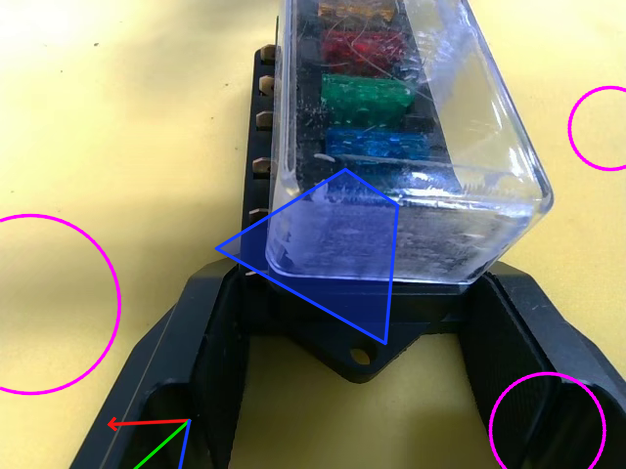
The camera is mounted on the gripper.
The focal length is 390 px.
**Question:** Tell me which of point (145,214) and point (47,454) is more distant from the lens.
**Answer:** point (145,214)

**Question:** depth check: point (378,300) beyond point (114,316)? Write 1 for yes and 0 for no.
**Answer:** 0

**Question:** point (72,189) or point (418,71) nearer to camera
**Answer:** point (418,71)

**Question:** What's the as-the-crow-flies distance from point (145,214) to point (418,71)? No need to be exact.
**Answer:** 3 inches

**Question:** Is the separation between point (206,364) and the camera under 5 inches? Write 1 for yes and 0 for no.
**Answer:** 1

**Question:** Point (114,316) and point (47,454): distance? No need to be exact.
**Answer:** 1 inch

